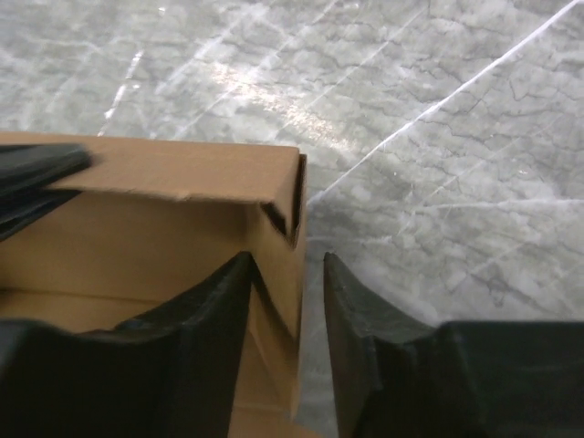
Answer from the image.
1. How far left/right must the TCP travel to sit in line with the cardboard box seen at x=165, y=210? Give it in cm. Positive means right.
-5
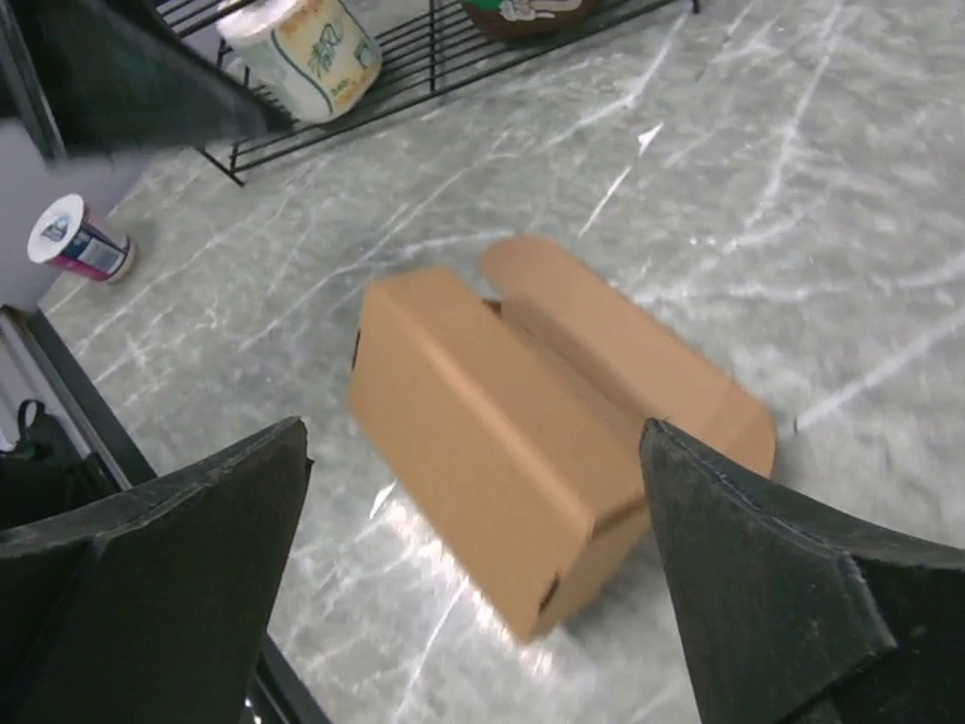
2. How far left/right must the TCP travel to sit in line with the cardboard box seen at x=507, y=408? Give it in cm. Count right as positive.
1
